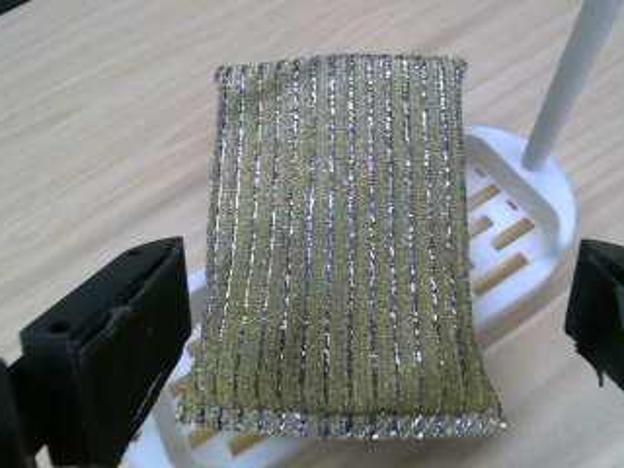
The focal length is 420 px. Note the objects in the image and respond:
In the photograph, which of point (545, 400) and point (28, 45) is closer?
point (545, 400)

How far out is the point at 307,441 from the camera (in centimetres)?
13.7

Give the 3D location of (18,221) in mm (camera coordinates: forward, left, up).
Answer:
(212, 141, 6)

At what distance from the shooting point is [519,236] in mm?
145

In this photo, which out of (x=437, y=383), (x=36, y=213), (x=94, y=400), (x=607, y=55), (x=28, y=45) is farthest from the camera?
(x=28, y=45)

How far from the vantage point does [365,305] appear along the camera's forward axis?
0.12 m

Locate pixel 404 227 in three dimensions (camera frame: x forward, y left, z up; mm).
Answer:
(132, -29, 2)

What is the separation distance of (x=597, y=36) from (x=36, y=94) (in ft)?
0.89

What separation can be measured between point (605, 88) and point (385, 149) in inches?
4.63

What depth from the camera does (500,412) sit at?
115mm

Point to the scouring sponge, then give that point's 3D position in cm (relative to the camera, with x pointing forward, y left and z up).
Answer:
[340,242], at (13.2, -0.9, -0.3)

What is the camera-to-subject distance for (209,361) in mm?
123

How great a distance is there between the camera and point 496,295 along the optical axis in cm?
13.6

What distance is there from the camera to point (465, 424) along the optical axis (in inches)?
4.38

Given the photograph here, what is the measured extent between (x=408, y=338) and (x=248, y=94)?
3.90 inches

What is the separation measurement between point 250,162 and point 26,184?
0.14 meters

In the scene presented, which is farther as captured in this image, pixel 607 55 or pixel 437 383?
pixel 607 55

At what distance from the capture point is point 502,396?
138mm
